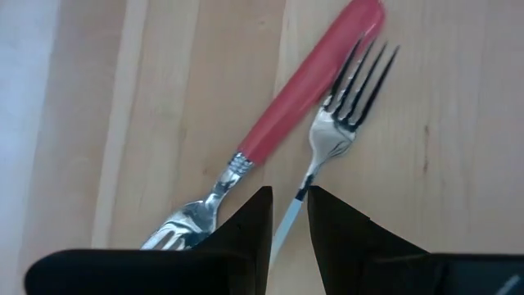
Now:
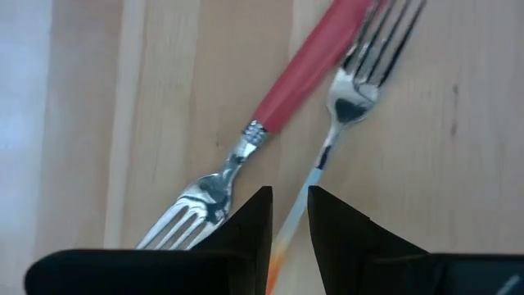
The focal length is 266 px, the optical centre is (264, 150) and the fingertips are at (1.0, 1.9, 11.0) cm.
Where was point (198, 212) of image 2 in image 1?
[183, 238]
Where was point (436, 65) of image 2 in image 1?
[409, 107]
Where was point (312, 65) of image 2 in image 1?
[295, 103]
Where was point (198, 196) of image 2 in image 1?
[183, 222]
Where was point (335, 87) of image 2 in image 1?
[316, 124]
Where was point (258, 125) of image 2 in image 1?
[243, 157]
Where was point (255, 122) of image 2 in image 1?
[240, 154]
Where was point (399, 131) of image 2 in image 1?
[375, 167]
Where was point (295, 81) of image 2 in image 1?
[280, 116]
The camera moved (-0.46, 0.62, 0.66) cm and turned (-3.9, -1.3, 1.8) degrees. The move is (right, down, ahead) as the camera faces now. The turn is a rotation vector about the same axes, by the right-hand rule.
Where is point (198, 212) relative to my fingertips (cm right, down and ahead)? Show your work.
Same point in image 1: (183, 238)
Lens distortion: small
With the camera's turn undone = (183, 238) rotated by (3.9, 1.3, -1.8) degrees = (194, 220)
Parallax in y = 220 - 212 = 8 px, too small to triangulate
Depth by eye ~ 13.4 cm
Right of the camera = (x - centre x) * depth / focal length = (198 - 264) * 13.4 / 266 = -3.3 cm
Down from the camera = (y - centre y) * depth / focal length = (212 - 150) * 13.4 / 266 = 3.1 cm
From the fingertips = (right, down, depth) - fingertips = (-3.3, 3.1, 13.4) - (1.0, 1.9, 11.0) = (-4.3, 1.2, 2.4) cm
Would closing now pinch that exact spot? no
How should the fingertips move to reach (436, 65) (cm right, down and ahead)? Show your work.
Same point in image 1: (409, 107)
Lens distortion: small
With the camera's turn undone = (409, 107) rotated by (3.9, 1.3, -1.8) degrees = (417, 83)
Parallax in x = 417 - 436 = -19 px
Pixels from centre = 417 - 264 = 153 px
Depth = (focal length * move right - pixels from centre * move ahead) / parallax = (266 * (-0.46) - 153 * 0.66) / (-19) = (-122.36 - 100.98) / (-19) = -223.34 / (-19) = 11.8 cm
Right of the camera = (x - centre x) * depth / focal length = (436 - 264) * 11.8 / 266 = 7.6 cm
Down from the camera = (y - centre y) * depth / focal length = (65 - 150) * 11.8 / 266 = -3.8 cm
From the fingertips = (right, down, depth) - fingertips = (7.6, -3.8, 11.8) - (1.0, 1.9, 11.0) = (6.6, -5.7, 0.8) cm
Would closing now pinch that exact spot? no
